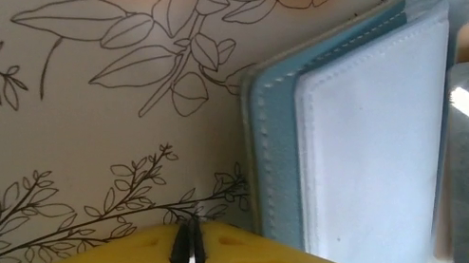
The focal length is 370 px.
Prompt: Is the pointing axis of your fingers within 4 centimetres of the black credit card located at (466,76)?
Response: No.

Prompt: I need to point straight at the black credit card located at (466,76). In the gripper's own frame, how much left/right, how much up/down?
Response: 7.3 centimetres right, then 3.6 centimetres up.

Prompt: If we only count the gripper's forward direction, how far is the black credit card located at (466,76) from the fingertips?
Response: 2.1 centimetres.

